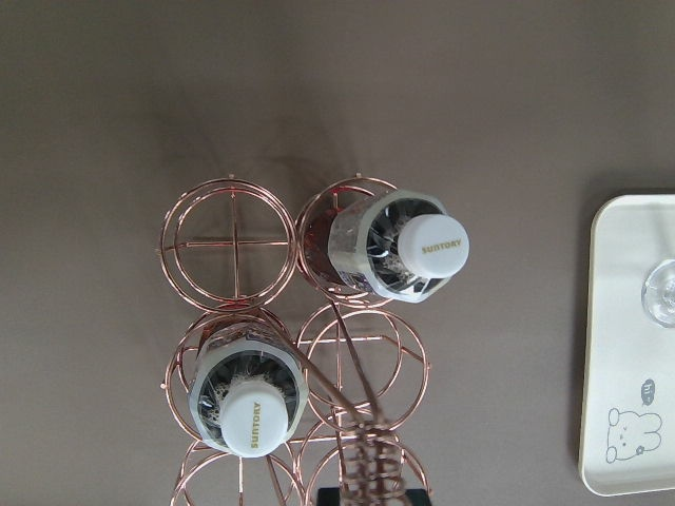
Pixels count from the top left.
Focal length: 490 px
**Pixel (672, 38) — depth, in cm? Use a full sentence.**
The range from the camera to pixel (672, 38) is 46.4 centimeters.

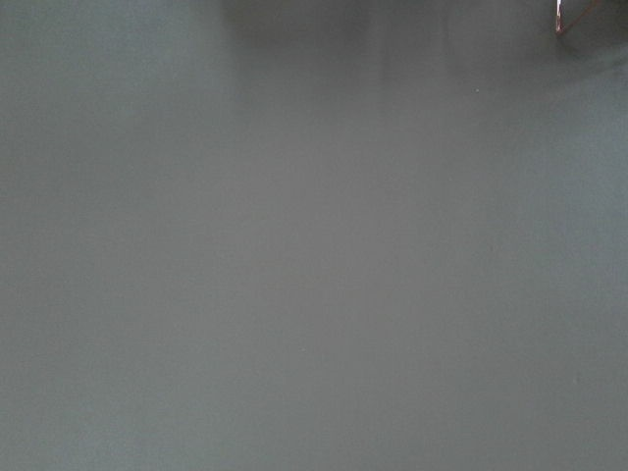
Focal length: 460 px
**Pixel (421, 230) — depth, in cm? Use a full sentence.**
The range from the camera to pixel (421, 230) is 36.1 centimeters.

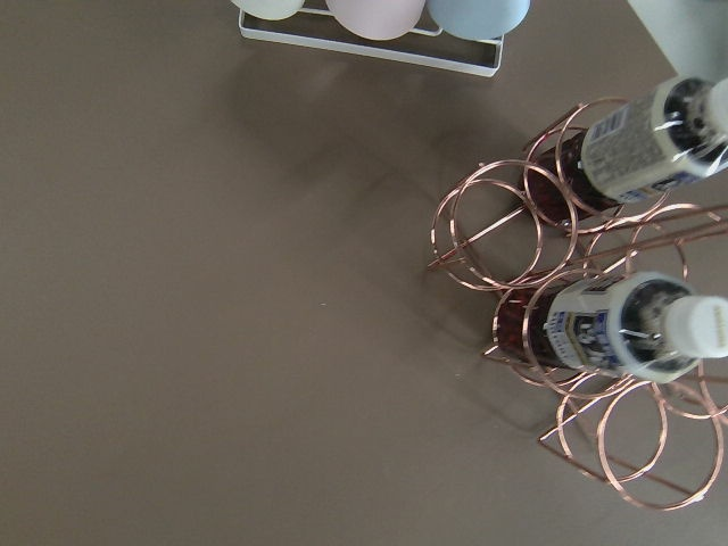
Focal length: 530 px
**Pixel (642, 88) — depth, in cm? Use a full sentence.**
The range from the camera to pixel (642, 88) is 50.9 centimeters.

